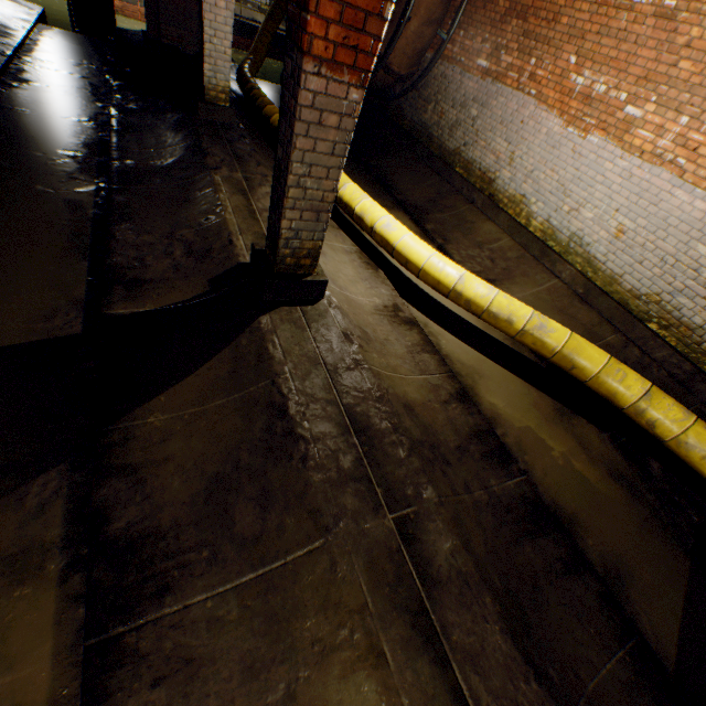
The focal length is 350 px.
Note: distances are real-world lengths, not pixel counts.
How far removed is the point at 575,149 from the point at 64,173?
7.46m

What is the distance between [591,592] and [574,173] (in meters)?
5.77

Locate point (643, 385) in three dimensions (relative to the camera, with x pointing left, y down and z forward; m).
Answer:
(-3.15, 0.35, 3.82)

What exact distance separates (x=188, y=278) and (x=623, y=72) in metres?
6.35

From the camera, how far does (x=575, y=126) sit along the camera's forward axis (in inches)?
217

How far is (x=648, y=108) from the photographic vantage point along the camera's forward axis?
184 inches

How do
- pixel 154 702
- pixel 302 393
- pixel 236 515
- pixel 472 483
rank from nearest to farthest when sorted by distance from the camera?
pixel 154 702 → pixel 236 515 → pixel 302 393 → pixel 472 483

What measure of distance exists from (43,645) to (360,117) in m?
12.1

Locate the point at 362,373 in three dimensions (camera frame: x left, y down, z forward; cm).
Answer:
(-8, 18, 310)

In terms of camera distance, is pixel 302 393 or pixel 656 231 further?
pixel 656 231

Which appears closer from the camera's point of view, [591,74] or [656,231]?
[656,231]

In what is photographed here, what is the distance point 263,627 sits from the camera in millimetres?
1913

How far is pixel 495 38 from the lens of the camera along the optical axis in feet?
21.4

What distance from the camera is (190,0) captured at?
8.52 m

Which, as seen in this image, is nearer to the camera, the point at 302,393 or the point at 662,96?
the point at 302,393

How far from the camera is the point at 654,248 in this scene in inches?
189

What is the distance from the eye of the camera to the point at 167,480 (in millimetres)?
2369

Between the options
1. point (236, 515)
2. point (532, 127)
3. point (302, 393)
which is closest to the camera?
point (236, 515)

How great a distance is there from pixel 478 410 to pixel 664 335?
323 centimetres

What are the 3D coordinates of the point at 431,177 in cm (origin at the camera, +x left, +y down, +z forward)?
(-179, -400, 803)

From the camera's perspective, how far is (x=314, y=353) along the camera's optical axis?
3.10 m

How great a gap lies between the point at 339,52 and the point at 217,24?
506 cm

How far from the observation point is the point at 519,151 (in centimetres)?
641
